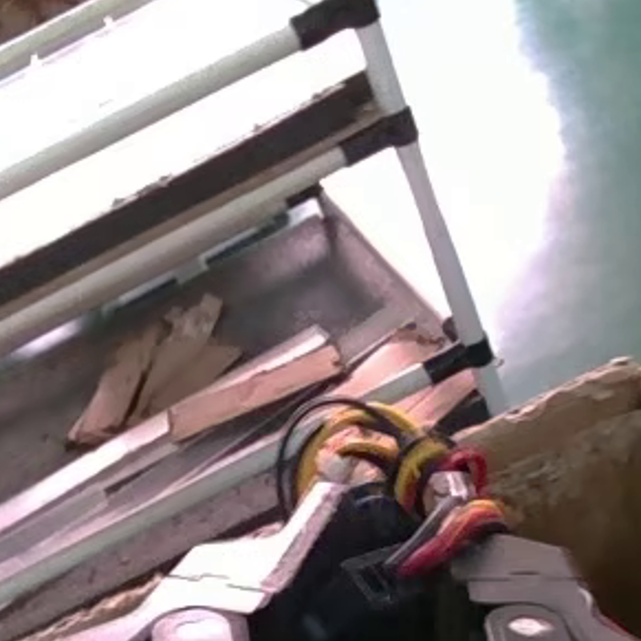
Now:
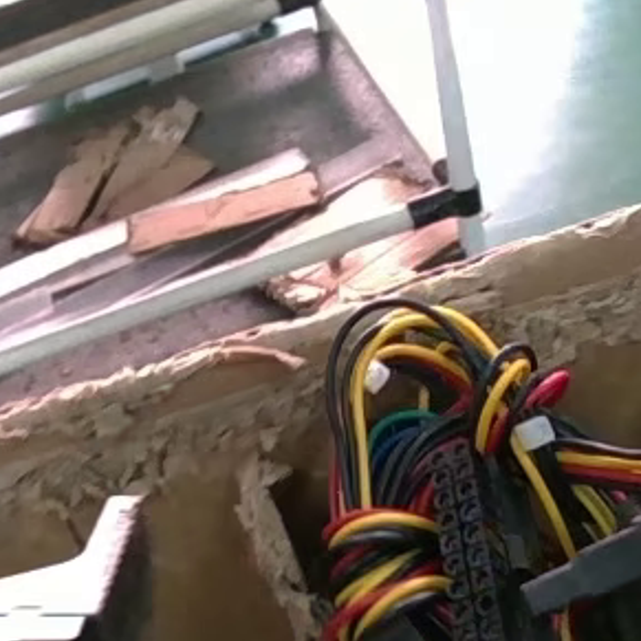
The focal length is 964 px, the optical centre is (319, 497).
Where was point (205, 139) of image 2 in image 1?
[232, 329]
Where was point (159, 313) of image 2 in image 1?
[206, 495]
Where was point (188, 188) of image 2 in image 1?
[221, 375]
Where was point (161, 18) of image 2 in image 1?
[180, 236]
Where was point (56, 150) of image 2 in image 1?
[97, 357]
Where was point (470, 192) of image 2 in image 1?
[479, 345]
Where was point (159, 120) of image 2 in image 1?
[188, 316]
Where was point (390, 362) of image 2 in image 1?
moved
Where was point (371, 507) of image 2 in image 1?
moved
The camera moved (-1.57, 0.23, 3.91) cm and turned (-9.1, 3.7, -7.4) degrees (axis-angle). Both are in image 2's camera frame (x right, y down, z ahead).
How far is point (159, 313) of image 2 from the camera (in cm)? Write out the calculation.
Match in image 1: (206, 495)
Lens distortion: small
Without the rotation = (206, 495) rotated by (9.1, -3.7, 7.4) degrees = (152, 321)
Parallax in y = 321 - 313 = 8 px, too small to triangulate
Depth ≈ 107.5 cm
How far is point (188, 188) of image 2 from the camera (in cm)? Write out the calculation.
Match in image 1: (221, 375)
Lens distortion: small
Without the rotation = (221, 375) rotated by (9.1, -3.7, 7.4) degrees = (181, 197)
Parallax in y = 197 - 188 = 9 px, too small to triangulate
Depth ≈ 129.2 cm
